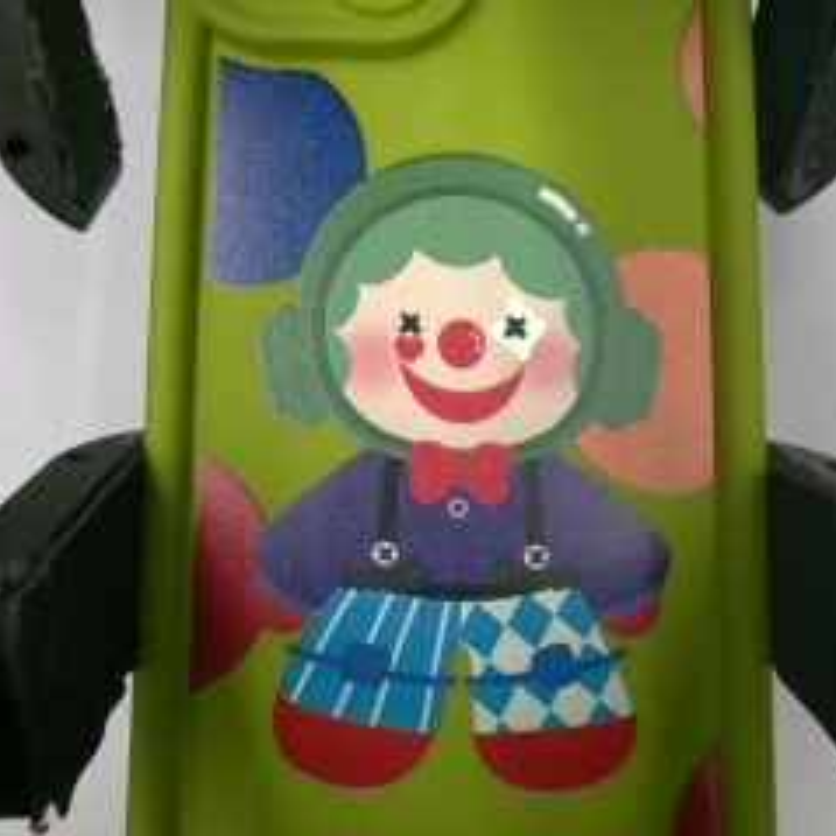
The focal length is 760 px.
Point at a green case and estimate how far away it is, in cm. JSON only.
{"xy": [456, 617], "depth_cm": 8.0}
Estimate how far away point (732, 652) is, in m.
0.079
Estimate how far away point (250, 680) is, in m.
0.080
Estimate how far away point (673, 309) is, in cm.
8.5
